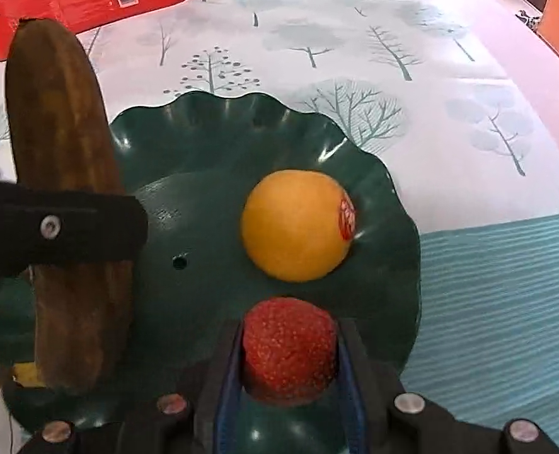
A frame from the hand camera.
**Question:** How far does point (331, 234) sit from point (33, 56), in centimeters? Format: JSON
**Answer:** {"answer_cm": 13.3}

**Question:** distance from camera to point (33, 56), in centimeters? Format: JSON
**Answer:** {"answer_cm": 8.5}

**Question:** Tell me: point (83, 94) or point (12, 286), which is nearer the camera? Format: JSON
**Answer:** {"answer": "point (83, 94)"}

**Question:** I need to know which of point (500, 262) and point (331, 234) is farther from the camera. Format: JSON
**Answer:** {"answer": "point (500, 262)"}

